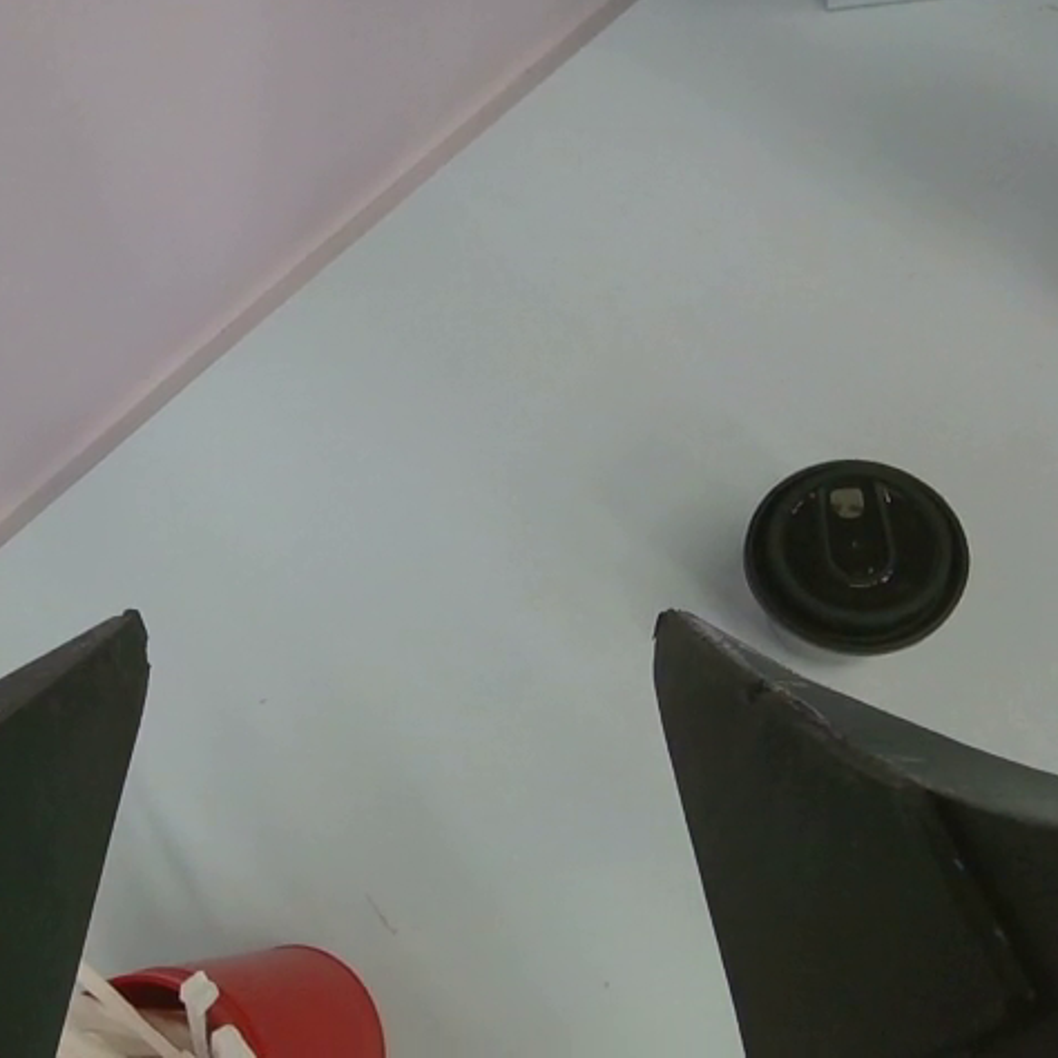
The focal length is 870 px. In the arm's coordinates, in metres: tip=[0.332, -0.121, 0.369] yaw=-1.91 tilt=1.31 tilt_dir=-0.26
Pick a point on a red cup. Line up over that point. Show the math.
Red cup: at (297, 1003)
Going straight down, the gripper lands at: (619, 822)
Offset right in the image ≈ -0.146 m
Offset up in the image ≈ -0.081 m
Image right, in the arm's axes = (cos(yaw), sin(yaw)) = (cos(-1.91), sin(-1.91)) = (-0.333, -0.943)
Image up, in the arm's axes = (-sin(yaw), cos(yaw)) = (0.943, -0.333)
Move = offset right × image right + offset up × image up = -0.146 × (-0.333, -0.943) + (-0.081) × (0.943, -0.333) = (-0.028, 0.165) m
Goal = tip + move = (0.332, -0.121) + (-0.028, 0.165) = (0.304, 0.044) m
Length of the move = √((-0.028)² + 0.165²) = 0.167 m
Lined up already (within 0.02 m)? 0.167 ≥ 0.02, so no
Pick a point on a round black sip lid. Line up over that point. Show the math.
Round black sip lid: at (858, 554)
Going straight down, the gripper lands at: (619, 822)
Offset right in the image ≈ 0.123 m
Offset up in the image ≈ 0.096 m
Image right, in the arm's axes = (cos(yaw), sin(yaw)) = (cos(-1.91), sin(-1.91)) = (-0.333, -0.943)
Image up, in the arm's axes = (-sin(yaw), cos(yaw)) = (0.943, -0.333)
Move = offset right × image right + offset up × image up = 0.123 × (-0.333, -0.943) + 0.096 × (0.943, -0.333) = (0.050, -0.148) m
Goal = tip + move = (0.332, -0.121) + (0.050, -0.148) = (0.382, -0.269) m
Length of the move = √(0.050² + (-0.148)²) = 0.156 m
Lined up already (within 0.02 m)? 0.156 ≥ 0.02, so no
